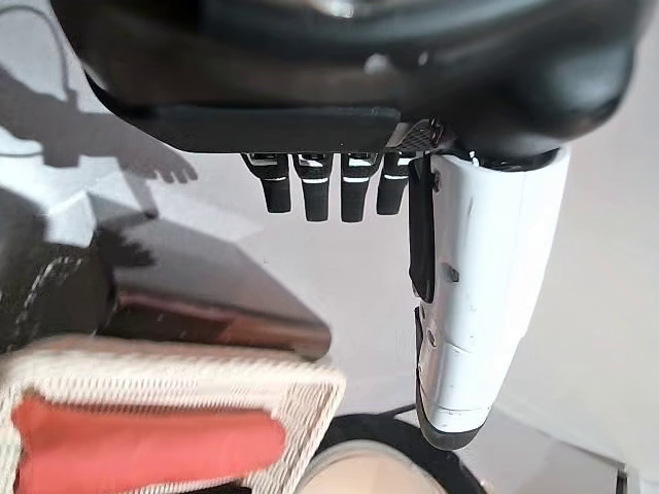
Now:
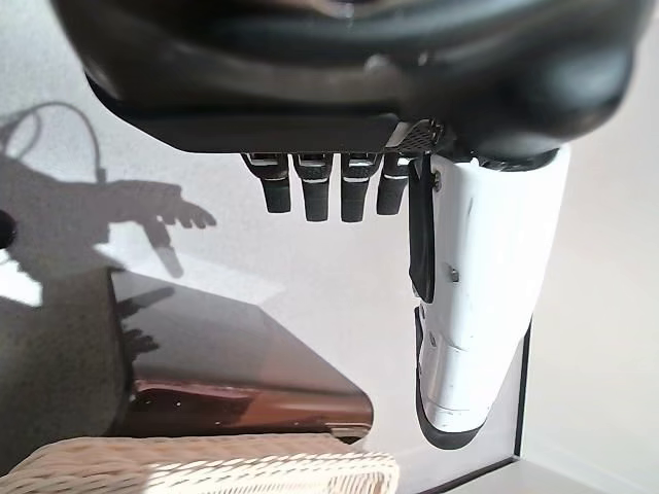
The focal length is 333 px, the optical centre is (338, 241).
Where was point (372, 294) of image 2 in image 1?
[345, 241]
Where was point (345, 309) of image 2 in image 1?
[319, 252]
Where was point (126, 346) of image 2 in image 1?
[108, 264]
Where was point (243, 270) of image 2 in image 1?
[222, 206]
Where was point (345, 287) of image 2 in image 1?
[320, 232]
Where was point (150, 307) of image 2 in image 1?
[131, 233]
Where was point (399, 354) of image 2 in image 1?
[365, 297]
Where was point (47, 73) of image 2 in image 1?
out of view
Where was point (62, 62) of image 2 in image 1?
out of view
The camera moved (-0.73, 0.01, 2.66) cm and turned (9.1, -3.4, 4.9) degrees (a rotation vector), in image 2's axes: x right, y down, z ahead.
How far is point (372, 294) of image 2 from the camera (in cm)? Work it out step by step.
Same point in image 1: (345, 241)
Lens distortion: small
Corrected for the turn = (345, 241) rotated by (-9.1, 3.4, -4.9) degrees = (367, 293)
Shift in x = 367 − 372 = -5 px, too small to triangulate
Depth ≈ 77.2 cm
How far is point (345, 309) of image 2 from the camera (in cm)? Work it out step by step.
Same point in image 1: (319, 252)
Lens distortion: small
Corrected for the turn = (319, 252) rotated by (-9.1, 3.4, -4.9) degrees = (342, 306)
Shift in x = 342 − 345 = -3 px, too small to triangulate
Depth ≈ 72.1 cm
